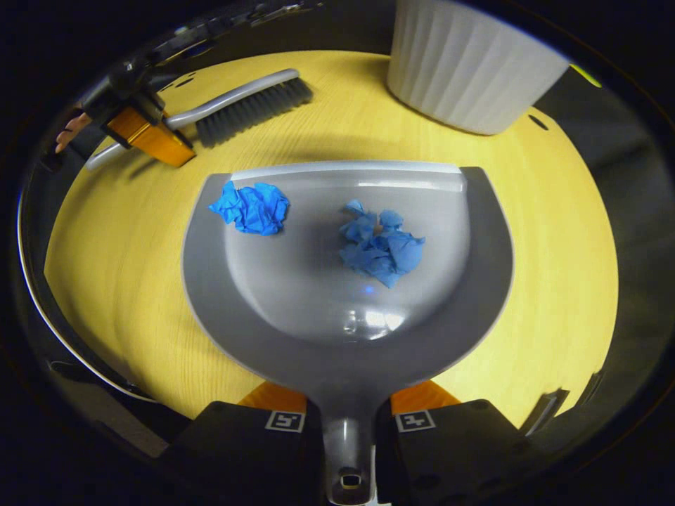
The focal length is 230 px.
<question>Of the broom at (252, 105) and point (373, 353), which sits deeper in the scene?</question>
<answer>The broom at (252, 105) lies farther out.</answer>
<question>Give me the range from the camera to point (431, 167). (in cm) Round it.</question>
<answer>Estimated at 15 cm.</answer>
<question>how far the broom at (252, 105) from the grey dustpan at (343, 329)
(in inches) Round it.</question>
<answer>I get 10 in.</answer>
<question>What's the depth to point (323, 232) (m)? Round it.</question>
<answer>Around 0.16 m.</answer>
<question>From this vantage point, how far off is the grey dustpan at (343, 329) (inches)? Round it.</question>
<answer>Roughly 6 in.</answer>
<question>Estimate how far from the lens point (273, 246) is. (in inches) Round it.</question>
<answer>That's 6 in.</answer>
